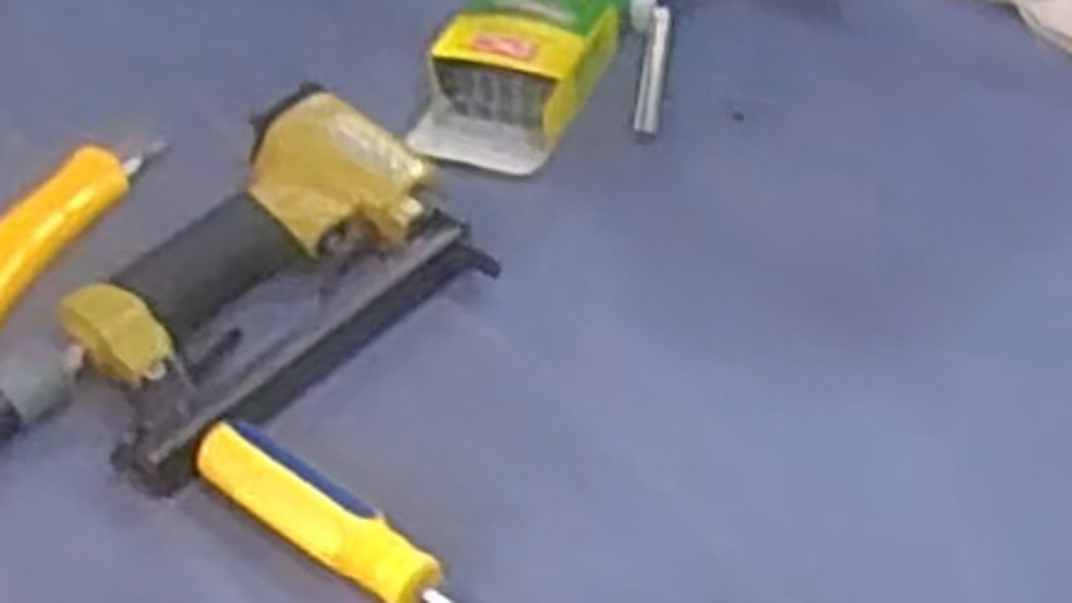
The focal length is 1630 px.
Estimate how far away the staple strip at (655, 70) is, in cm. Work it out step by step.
Edges: (662, 4), (643, 136)
Physical size ≈ 7.0 cm
Size in pixels = √((662 − 643)² + (136 − 4)²) = 133 px
Distance from the camera = focal length × physical size / size in pixels = 1630 × 7.0 / 133 = 85.8 cm
